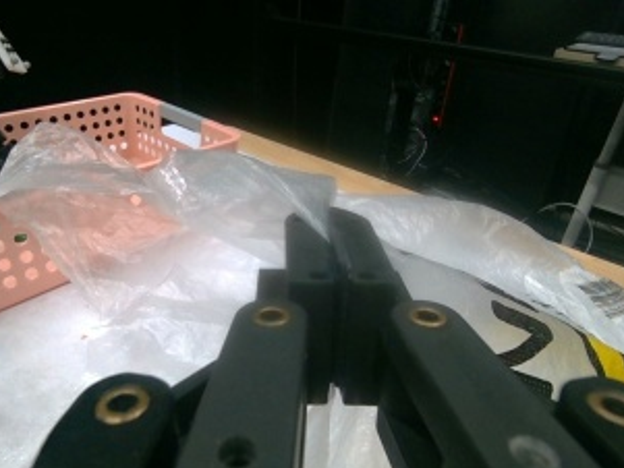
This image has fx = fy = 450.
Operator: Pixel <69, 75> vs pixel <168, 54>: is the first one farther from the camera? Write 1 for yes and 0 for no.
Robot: 0
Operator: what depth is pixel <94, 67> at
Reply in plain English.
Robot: Relative to the camera, pixel <94, 67> sits at a depth of 107.8 centimetres.
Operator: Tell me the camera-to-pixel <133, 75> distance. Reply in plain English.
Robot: The camera is separated from pixel <133, 75> by 118.3 centimetres.
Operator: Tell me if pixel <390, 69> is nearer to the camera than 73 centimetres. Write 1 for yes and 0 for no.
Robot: 0
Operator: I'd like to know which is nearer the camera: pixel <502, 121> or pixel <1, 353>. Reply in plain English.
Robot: The nearer to the camera, of pixel <502, 121> and pixel <1, 353>, is pixel <1, 353>.
